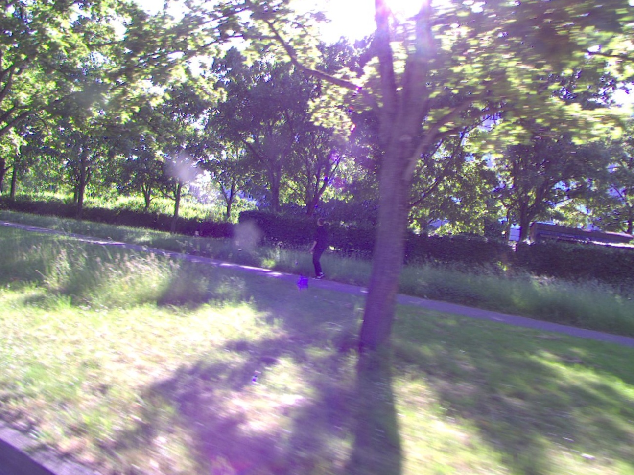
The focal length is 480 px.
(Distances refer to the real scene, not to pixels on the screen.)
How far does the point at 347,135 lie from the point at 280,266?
675 centimetres

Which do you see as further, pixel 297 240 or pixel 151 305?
pixel 297 240

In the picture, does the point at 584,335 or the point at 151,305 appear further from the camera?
the point at 584,335

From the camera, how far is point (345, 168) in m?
41.9

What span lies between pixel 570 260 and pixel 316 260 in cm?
1302

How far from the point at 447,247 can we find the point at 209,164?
15259mm

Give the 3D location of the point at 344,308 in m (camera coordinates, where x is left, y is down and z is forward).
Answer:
(-0.54, 1.35, 9.56)

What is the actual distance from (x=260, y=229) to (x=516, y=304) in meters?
14.9

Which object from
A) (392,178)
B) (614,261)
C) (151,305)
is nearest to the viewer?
(392,178)

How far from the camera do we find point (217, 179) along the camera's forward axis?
33.3m

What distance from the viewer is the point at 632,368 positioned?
732 cm

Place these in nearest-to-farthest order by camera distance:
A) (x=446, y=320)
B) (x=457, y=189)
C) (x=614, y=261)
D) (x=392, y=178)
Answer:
(x=392, y=178), (x=446, y=320), (x=614, y=261), (x=457, y=189)

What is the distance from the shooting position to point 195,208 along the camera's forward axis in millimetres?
41540

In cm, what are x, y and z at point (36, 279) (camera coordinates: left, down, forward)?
(460, 66, 779)

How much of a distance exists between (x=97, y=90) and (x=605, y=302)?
42.7ft

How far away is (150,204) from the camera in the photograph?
3927 centimetres

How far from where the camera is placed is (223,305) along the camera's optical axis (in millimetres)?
7734

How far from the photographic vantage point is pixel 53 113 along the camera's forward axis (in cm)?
1008

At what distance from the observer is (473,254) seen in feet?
73.7

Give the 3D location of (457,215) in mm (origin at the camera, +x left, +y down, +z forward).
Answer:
(-10114, -1538, 35027)

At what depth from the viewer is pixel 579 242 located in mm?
25867

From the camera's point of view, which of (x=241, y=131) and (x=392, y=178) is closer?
(x=392, y=178)

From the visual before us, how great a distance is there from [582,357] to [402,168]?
456cm
